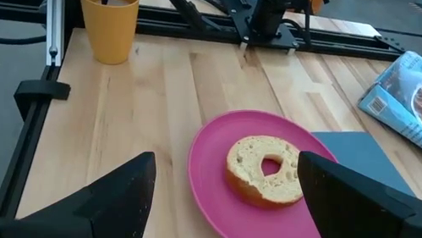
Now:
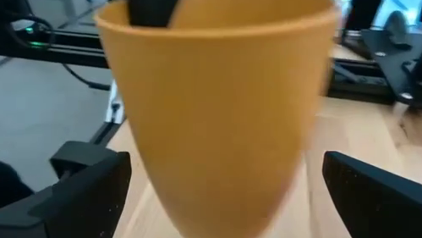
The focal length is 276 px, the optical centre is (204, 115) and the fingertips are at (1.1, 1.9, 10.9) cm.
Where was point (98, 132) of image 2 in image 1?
[45, 72]
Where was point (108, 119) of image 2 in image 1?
[49, 63]
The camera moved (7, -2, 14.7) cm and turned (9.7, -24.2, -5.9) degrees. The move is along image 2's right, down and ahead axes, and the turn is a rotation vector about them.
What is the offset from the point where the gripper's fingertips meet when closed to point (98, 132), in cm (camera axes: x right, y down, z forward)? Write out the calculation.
In image 1: (45, 72)
Lens distortion: small
Corrected for the turn = (45, 72) rotated by (-9.7, 24.2, 5.9) degrees = (179, 114)
Disparity in x = 179 − 98 = 81 px
Pixels from centre = 179 − 204 = -25 px
Depth = (focal length × move right − pixels from centre × move ahead) ÷ disparity = (276 × 7 − (-25) × 14.7) ÷ 81 = (1932 − (-367.5)) ÷ 81 = 2299.5 ÷ 81 = 28.4 cm
Right of the camera = (x − centre x) × depth ÷ focal length = (98 − 204) × 28.4 ÷ 276 = -10.9 cm
Down from the camera = (y − centre y) × depth ÷ focal length = (132 − 115) × 28.4 ÷ 276 = 1.7 cm
Offset = (right, down, depth) − fingertips = (-10.9, 1.7, 28.4) − (1.1, 1.9, 10.9) = (-12.0, -0.2, 17.5) cm
Between the fingers? no
